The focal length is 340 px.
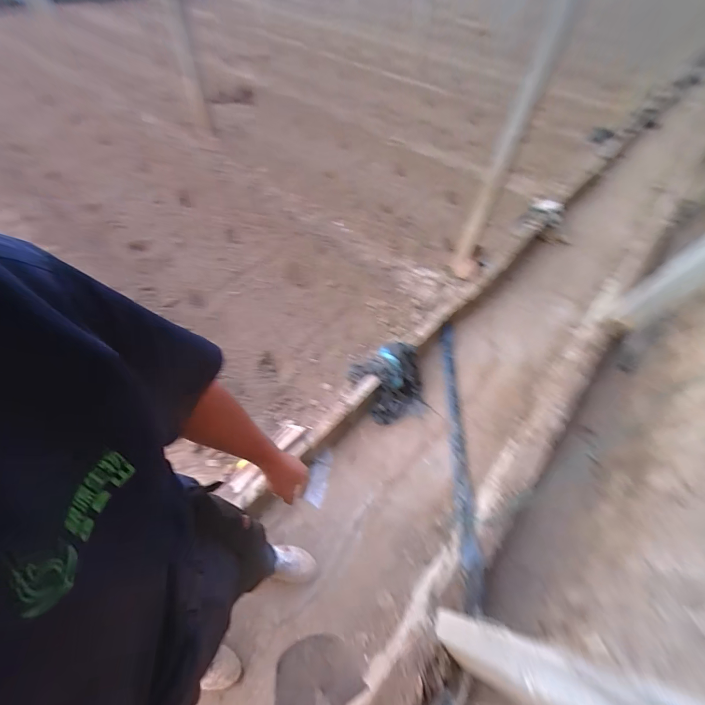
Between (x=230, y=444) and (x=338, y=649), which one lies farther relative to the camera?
(x=338, y=649)

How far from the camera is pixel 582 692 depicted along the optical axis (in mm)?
528

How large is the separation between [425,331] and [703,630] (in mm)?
1329

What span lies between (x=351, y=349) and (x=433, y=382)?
0.549 m

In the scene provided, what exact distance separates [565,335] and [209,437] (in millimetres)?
2037

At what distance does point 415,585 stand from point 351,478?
42.6 cm

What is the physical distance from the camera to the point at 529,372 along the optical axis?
6.039ft

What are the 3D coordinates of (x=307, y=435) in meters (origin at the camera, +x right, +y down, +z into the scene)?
(-0.183, 0.338, 1.394)

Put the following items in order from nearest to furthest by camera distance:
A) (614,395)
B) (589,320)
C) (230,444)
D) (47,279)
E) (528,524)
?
(47,279) < (230,444) < (528,524) < (614,395) < (589,320)

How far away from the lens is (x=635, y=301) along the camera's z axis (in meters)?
1.842

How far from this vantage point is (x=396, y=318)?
2087 millimetres

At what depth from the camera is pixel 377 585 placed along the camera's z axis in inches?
47.12

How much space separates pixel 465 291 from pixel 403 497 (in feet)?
4.332

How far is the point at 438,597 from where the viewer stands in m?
1.135

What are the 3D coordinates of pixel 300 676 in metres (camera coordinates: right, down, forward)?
(-0.134, 0.831, 0.881)

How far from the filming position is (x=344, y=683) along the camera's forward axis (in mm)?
824

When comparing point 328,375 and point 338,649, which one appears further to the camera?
point 328,375

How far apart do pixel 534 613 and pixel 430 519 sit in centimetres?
41.0

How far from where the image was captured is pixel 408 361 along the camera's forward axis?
5.287ft

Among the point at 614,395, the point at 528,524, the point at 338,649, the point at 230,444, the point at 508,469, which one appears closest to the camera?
the point at 230,444

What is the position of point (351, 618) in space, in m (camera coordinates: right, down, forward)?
(-0.004, 0.892, 1.151)

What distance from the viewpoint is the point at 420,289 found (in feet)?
7.545

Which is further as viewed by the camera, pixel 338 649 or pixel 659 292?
pixel 659 292
